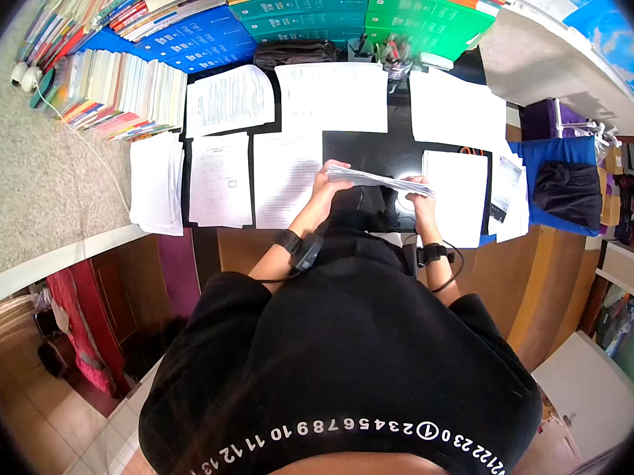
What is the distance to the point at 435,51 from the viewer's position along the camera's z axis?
49.0 centimetres

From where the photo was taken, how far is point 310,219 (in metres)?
0.465

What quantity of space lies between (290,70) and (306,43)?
98 mm

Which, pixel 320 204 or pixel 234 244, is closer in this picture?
pixel 320 204

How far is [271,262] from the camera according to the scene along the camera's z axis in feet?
1.374

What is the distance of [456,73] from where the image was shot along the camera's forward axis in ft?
1.802

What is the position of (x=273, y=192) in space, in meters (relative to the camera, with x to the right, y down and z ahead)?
(-0.133, -0.137, 0.721)

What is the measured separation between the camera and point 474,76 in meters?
0.541

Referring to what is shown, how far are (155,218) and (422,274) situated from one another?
0.857 metres

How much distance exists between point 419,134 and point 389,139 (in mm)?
97

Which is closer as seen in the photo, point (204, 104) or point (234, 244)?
point (204, 104)

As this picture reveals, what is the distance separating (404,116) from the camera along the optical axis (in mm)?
620

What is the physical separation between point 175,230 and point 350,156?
639 mm

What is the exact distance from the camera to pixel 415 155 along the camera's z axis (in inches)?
25.48

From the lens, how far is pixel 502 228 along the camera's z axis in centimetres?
89.6

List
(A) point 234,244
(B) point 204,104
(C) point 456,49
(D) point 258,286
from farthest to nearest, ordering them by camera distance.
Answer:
(A) point 234,244 → (B) point 204,104 → (C) point 456,49 → (D) point 258,286

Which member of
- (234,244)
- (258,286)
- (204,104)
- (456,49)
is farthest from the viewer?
(234,244)

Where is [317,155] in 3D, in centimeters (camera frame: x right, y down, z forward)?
(0.1, -23.9, 68.1)

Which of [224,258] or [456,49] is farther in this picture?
[224,258]

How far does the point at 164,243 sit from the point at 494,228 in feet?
6.874

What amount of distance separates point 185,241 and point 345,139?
1.381m

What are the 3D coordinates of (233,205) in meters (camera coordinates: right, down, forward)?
(-0.268, -0.102, 0.741)

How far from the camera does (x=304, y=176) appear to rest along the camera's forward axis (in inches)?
27.62
